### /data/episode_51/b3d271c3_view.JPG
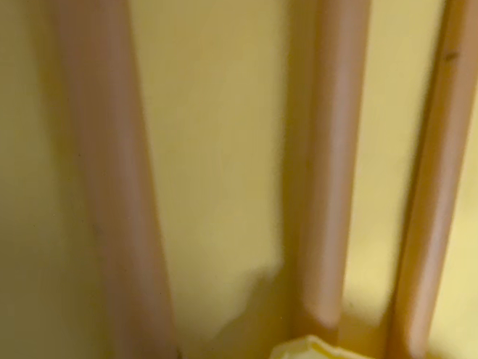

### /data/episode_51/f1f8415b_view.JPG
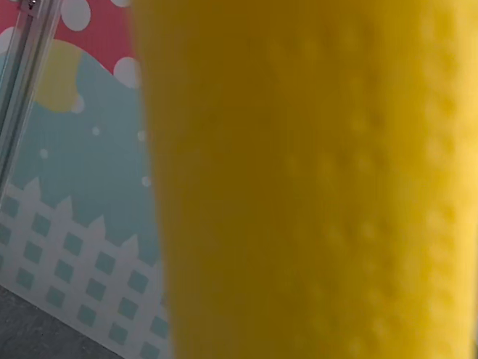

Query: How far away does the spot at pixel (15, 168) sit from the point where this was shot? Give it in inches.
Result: 32.5
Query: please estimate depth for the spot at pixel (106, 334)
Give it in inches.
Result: 33.2
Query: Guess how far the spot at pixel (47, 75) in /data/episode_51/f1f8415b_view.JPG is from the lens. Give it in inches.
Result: 30.5
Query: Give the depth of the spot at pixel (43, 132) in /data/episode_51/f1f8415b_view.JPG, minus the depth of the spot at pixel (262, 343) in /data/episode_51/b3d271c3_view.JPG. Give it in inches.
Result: 28.1
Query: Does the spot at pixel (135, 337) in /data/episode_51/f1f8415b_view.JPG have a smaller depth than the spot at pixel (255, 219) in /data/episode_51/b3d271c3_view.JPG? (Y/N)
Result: N
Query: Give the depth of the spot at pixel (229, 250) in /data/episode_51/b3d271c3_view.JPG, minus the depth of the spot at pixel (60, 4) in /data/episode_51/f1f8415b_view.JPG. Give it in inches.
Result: -26.4
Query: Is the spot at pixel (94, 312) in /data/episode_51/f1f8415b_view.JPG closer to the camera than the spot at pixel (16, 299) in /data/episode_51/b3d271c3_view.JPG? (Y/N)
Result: N
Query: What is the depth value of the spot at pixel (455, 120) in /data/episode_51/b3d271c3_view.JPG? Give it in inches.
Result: 3.1
